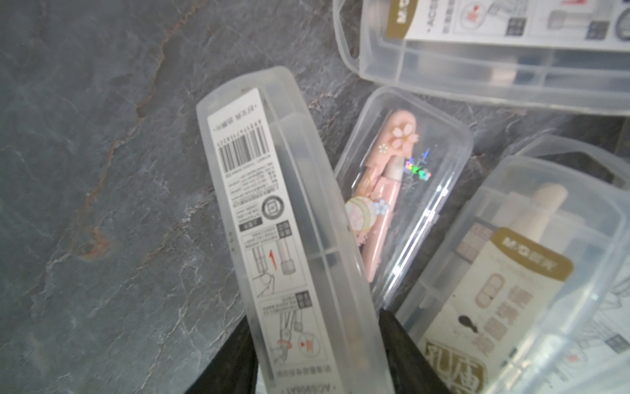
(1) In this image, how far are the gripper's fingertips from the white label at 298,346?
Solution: Approx. 2.3 cm.
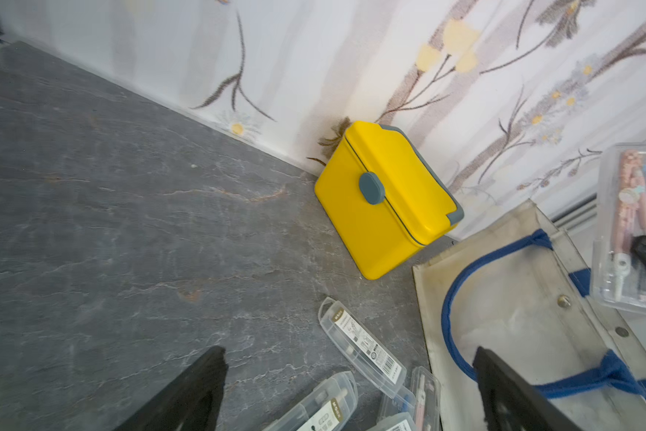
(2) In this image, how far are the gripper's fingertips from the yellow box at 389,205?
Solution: Approx. 27.0 cm.
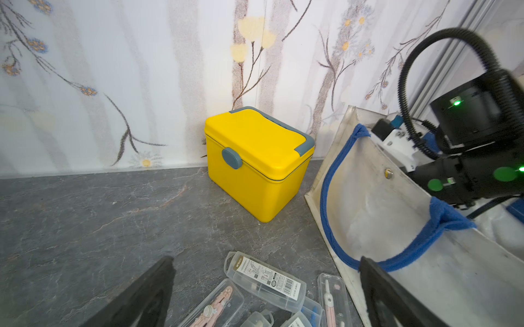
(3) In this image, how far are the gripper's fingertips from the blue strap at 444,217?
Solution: Approx. 17.8 cm.
